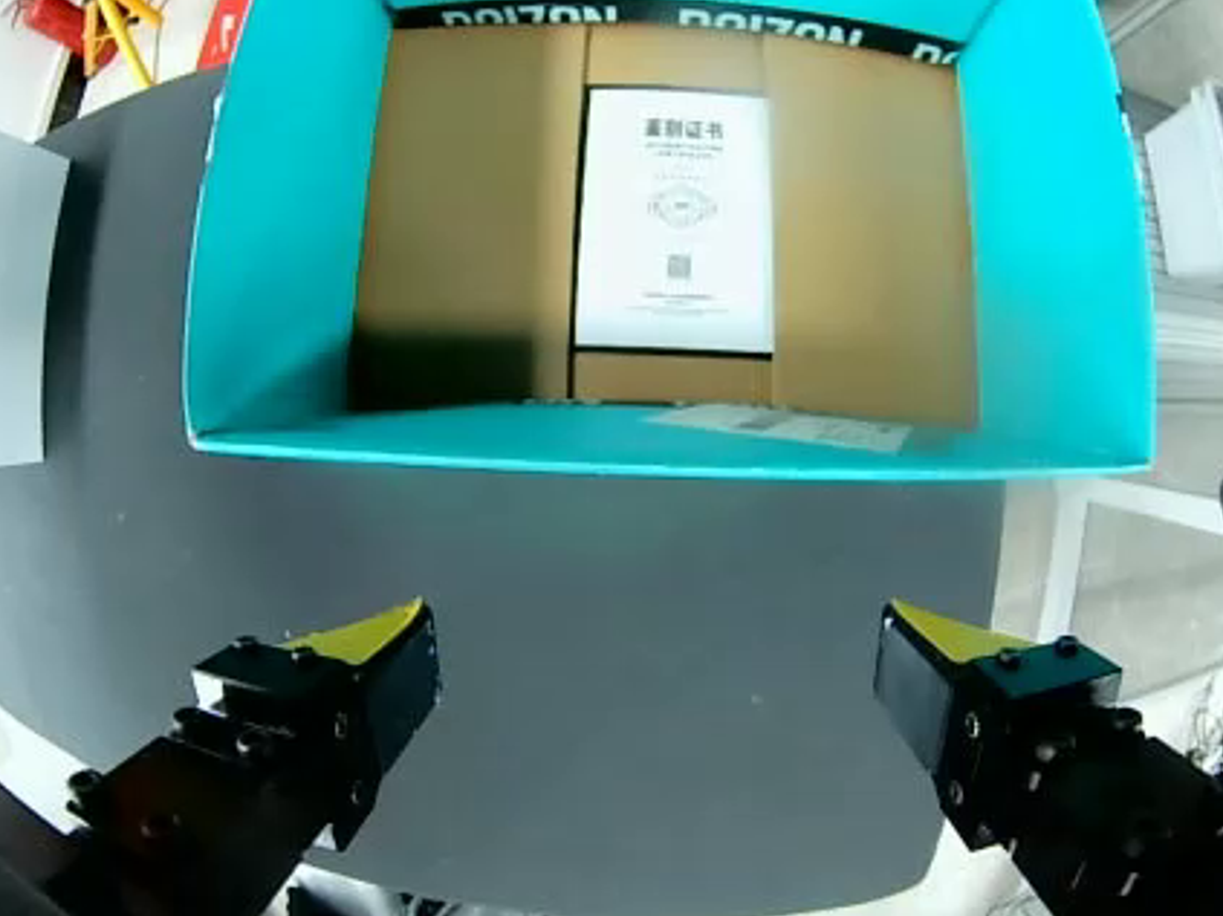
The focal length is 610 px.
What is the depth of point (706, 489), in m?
0.351
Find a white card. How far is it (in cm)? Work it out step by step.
Pixel: (672, 221)
Edges: (579, 218), (770, 224)
Span in pixels = sqrt((770 - 579)^2 + (224 - 218)^2) = 191 px
Real span ≈ 11.2 cm
Distance = focal length * real span / span in pixels = 610 * 11.2 / 191 = 35.8 cm
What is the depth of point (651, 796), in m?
0.354
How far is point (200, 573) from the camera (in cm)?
35.0
